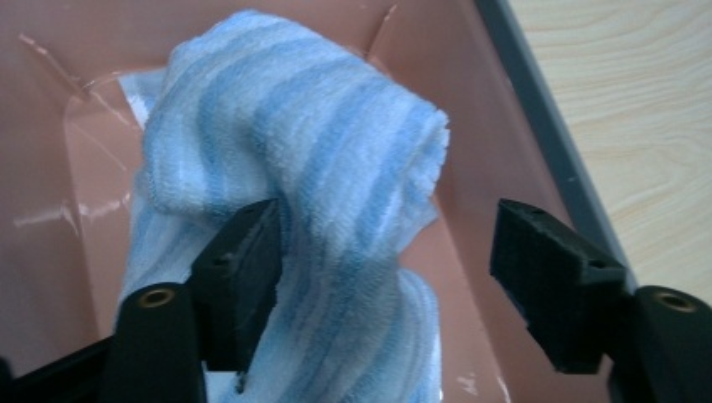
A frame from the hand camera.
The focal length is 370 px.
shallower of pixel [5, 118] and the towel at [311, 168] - the towel at [311, 168]
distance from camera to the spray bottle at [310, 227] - not in this picture
